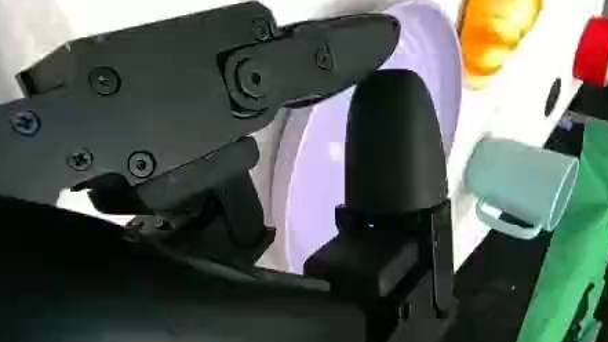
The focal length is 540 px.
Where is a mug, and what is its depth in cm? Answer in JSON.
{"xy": [521, 179], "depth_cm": 51.6}
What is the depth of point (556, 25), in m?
0.64
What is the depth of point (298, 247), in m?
0.32
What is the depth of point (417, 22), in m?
0.33
